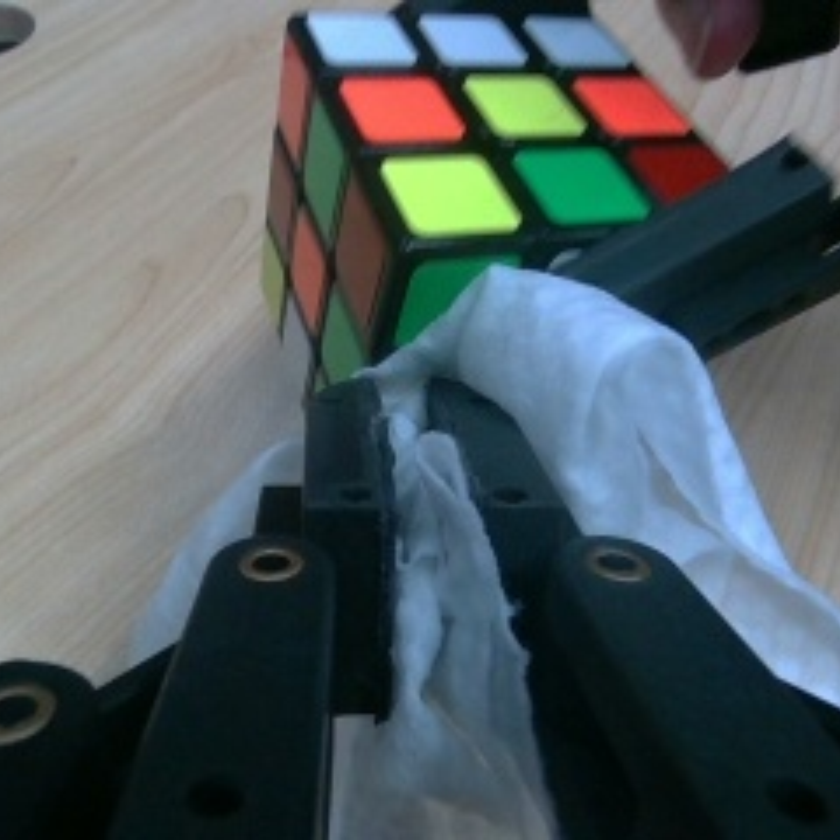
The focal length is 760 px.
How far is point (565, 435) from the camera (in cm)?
9.4
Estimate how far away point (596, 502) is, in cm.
9.2
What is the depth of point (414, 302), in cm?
11.4
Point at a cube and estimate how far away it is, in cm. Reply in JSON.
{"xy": [481, 141], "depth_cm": 14.0}
